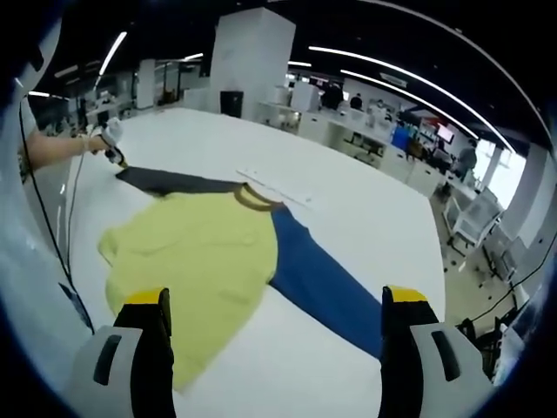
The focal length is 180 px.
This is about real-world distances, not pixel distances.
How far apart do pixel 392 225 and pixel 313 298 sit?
1.229 ft

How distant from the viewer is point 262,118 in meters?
2.909

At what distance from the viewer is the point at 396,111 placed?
4734 millimetres

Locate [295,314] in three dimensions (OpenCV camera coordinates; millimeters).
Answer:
(32, 168, 257)

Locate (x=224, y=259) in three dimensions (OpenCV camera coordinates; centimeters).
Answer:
(-9.3, 9.3, 31.6)

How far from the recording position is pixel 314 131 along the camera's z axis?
2256 mm

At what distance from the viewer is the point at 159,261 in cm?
27.9

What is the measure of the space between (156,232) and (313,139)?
233.9 centimetres

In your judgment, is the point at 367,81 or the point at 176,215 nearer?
the point at 176,215

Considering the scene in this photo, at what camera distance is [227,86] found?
2.566 meters

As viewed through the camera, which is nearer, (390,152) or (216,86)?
(390,152)

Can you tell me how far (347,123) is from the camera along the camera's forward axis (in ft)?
6.676

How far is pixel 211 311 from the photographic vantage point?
0.771 feet

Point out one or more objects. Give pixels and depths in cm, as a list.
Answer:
- pale strip (273, 188): 53.5 cm
- template (322, 283): 30.8 cm
- yellow garment (196, 257): 30.7 cm
- white pillar (252, 62): 225.9 cm
- counter (365, 218): 49.5 cm

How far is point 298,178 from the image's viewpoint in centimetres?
61.5

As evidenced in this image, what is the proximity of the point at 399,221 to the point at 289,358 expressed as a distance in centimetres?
53.3

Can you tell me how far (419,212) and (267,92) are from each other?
2.638 m

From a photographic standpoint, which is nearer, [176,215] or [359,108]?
[176,215]
